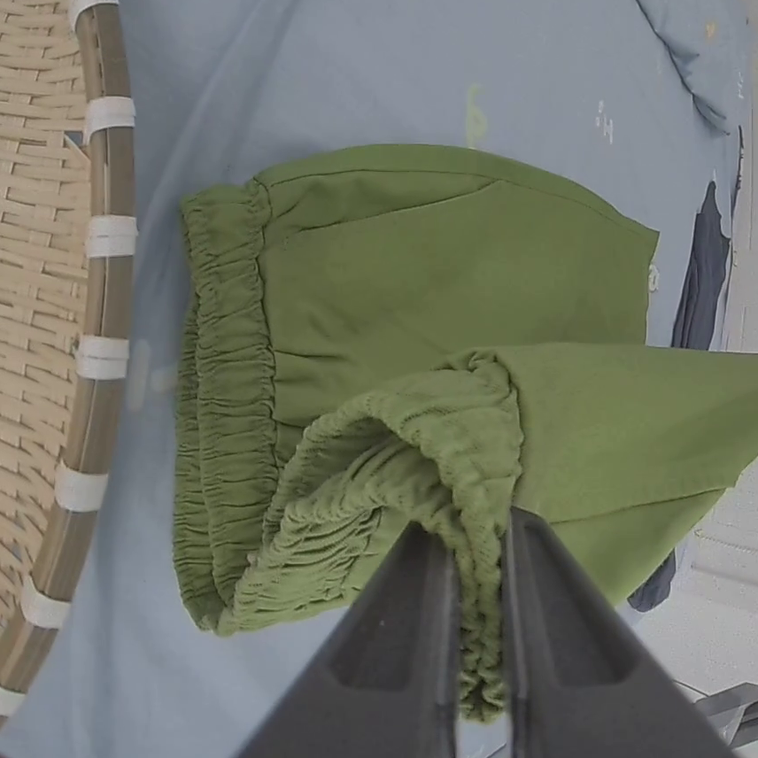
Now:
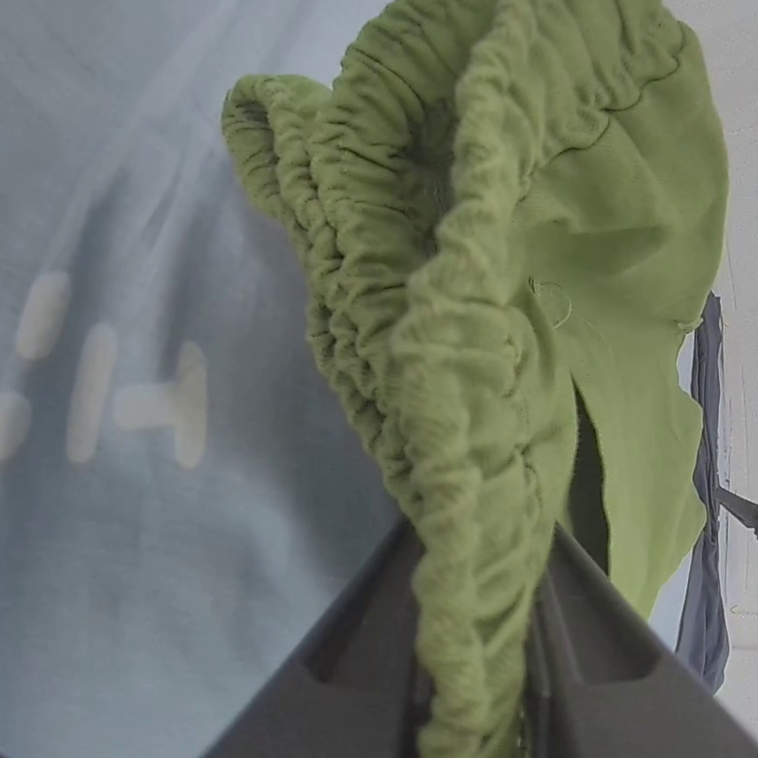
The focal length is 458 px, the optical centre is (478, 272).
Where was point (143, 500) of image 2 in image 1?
[174, 435]
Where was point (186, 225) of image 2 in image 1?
[188, 278]
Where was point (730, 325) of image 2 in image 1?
[739, 265]
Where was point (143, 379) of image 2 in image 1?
[171, 371]
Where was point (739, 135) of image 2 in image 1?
out of view
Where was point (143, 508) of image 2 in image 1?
[174, 439]
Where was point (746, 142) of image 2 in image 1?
out of view
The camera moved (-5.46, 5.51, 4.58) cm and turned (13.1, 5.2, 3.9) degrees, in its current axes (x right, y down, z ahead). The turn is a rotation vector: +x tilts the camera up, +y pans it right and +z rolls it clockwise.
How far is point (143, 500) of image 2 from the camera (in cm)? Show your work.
In image 1: (174, 435)
Lens distortion: too large to triangulate
Depth by eye ≈ 7.5 cm
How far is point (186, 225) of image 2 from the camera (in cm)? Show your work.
In image 1: (188, 278)
Lens distortion: too large to triangulate
Depth by eye ≈ 9.4 cm
